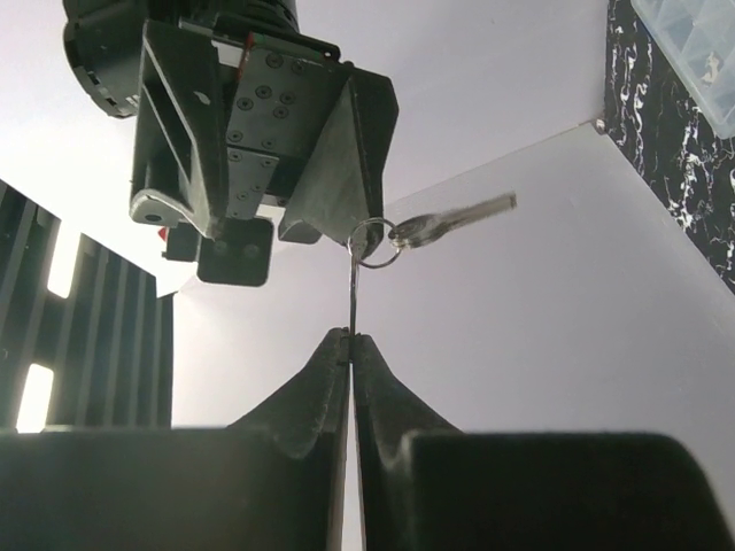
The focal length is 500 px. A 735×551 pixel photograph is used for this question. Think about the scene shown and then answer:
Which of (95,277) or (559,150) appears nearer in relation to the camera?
(559,150)

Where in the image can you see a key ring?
(374, 243)

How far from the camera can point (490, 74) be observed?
33.35 inches

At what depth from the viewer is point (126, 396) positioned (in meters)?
2.585

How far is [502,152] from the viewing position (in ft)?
3.270

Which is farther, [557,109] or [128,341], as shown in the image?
[128,341]

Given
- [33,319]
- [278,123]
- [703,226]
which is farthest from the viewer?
[33,319]

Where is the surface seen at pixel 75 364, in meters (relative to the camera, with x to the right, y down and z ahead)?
(-1.404, 0.428, 2.342)

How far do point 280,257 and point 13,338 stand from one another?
169.3cm

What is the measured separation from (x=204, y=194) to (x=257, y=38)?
7.5 cm

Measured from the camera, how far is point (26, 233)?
2.385 m

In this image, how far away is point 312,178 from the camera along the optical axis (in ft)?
0.711

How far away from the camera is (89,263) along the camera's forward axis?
106.63 inches

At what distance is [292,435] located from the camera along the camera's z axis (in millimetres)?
72

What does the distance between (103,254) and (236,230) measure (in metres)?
2.970

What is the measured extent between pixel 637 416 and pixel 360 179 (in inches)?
26.62

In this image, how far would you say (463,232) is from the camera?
0.941 meters

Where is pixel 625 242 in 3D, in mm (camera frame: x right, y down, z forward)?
(423, -54, 819)
